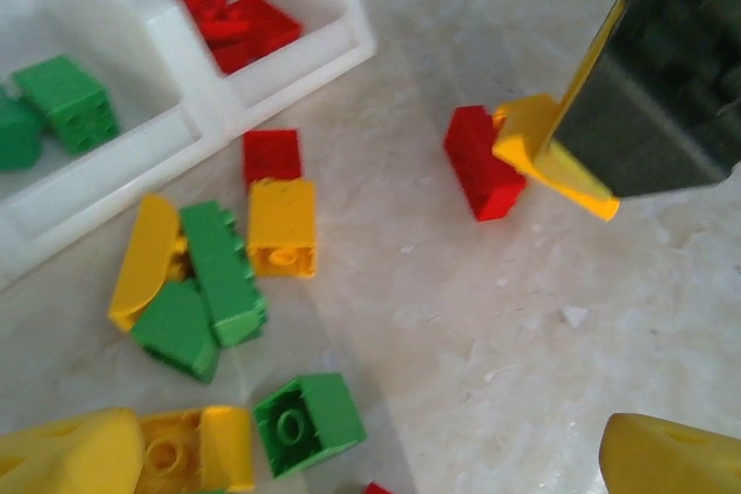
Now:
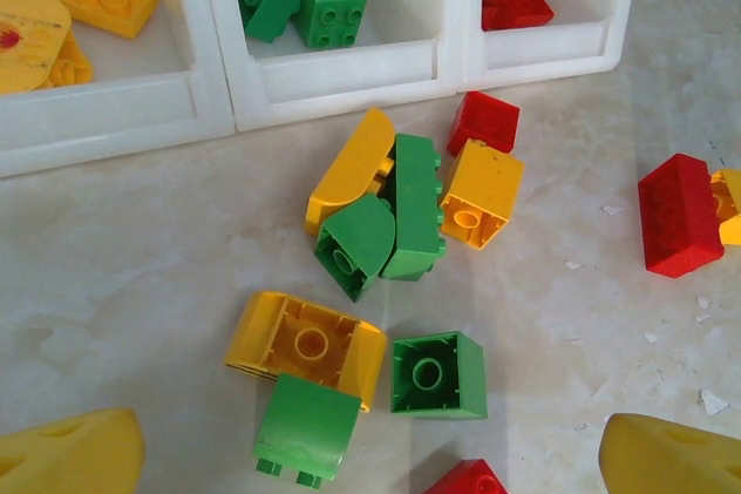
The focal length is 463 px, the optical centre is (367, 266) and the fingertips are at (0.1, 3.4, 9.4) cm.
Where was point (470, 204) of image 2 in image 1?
[275, 245]
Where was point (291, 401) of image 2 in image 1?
out of view
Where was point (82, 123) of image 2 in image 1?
out of view
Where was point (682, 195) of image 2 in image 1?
[473, 144]
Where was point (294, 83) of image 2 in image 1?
[53, 207]
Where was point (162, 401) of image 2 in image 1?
out of view
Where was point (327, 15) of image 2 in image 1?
[70, 122]
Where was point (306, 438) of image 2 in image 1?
out of view
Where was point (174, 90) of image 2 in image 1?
out of view
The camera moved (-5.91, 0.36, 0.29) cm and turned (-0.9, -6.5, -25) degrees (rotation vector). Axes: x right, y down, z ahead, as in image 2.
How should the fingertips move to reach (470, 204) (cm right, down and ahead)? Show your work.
Match in image 1: (275, 245)
Lens distortion: small
With the camera's turn undone = (275, 245) rotated by (0.9, 6.5, 25) degrees = (346, 213)
Parallax in x = 346 - 470 = -124 px
Pixels from centre = 346 - 367 = -21 px
Depth = (focal length * move right - pixels from centre * move ahead) / parallax = (463 * (-5.91) - (-21) * 0.29) / (-124) = (-2736.33 - (-6.09)) / (-124) = -2730.24 / (-124) = 22.0 cm
Right of the camera = (x - centre x) * depth / focal length = (470 - 367) * 22.0 / 463 = 4.9 cm
Down from the camera = (y - centre y) * depth / focal length = (204 - 266) * 22.0 / 463 = -2.9 cm
From the fingertips = (right, down, depth) - fingertips = (4.9, -2.9, 22.0) - (0.1, 3.4, 9.4) = (4.8, -6.3, 12.6) cm
Would closing now pinch that exact spot? no
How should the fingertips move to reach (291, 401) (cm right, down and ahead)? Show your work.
Match in image 1: out of view, so can't triangulate
Depth ~ 16.3 cm
Right of the camera = (x - centre x) * depth / focal length = (291 - 367) * 16.3 / 463 = -2.7 cm
Down from the camera = (y - centre y) * depth / focal length = (401 - 266) * 16.3 / 463 = 4.8 cm
From the fingertips = (right, down, depth) - fingertips = (-2.7, 4.8, 16.3) - (0.1, 3.4, 9.4) = (-2.8, 1.4, 6.9) cm
Would closing now pinch that exact spot? no
